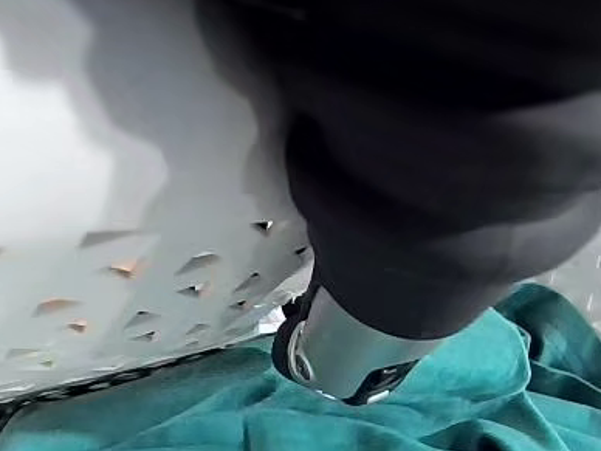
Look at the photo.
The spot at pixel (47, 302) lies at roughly 8 centimeters from the camera.
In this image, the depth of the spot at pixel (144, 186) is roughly 6 centimeters.
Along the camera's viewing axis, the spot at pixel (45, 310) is 8 centimeters out.
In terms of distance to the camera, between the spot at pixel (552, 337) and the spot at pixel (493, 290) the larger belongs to the spot at pixel (552, 337).
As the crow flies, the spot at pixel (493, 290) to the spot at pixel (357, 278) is 2 centimeters.
